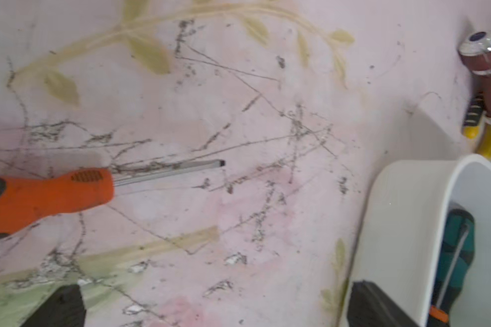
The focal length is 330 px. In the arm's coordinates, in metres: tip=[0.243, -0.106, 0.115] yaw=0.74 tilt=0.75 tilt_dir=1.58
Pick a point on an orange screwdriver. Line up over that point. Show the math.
Orange screwdriver: at (3, 203)
Where the gripper would land: (118, 225)
Error right in the image ≈ -0.053 m
Error up in the image ≈ 0.020 m
Image right, in the arm's axes = (cos(yaw), sin(yaw)) = (cos(0.74), sin(0.74)) = (0.738, 0.674)
Image up, in the arm's axes = (-sin(yaw), cos(yaw)) = (-0.674, 0.738)
Move = error right · image right + error up · image up = -0.053 · (0.738, 0.674) + 0.020 · (-0.674, 0.738) = (-0.053, -0.021) m
Goal = tip + move = (0.243, -0.106) + (-0.053, -0.021) = (0.190, -0.127) m
Distance to move = √((-0.053)² + (-0.021)²) = 0.057 m
Lined up already (within 0.02 m)? 0.057 ≥ 0.02, so no
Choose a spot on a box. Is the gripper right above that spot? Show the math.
Box: at (410, 195)
Where the gripper would land: (118, 225)
Error right in the image ≈ 0.202 m
Error up in the image ≈ 0.004 m
Image right, in the arm's axes = (cos(yaw), sin(yaw)) = (cos(0.74), sin(0.74)) = (0.738, 0.674)
Image up, in the arm's axes = (-sin(yaw), cos(yaw)) = (-0.674, 0.738)
Move = error right · image right + error up · image up = 0.202 · (0.738, 0.674) + 0.004 · (-0.674, 0.738) = (0.146, 0.139) m
Goal = tip + move = (0.243, -0.106) + (0.146, 0.139) = (0.389, 0.033) m
Distance to move = √(0.146² + 0.139²) = 0.202 m
Lined up (within 0.02 m)? 0.202 ≥ 0.02, so no
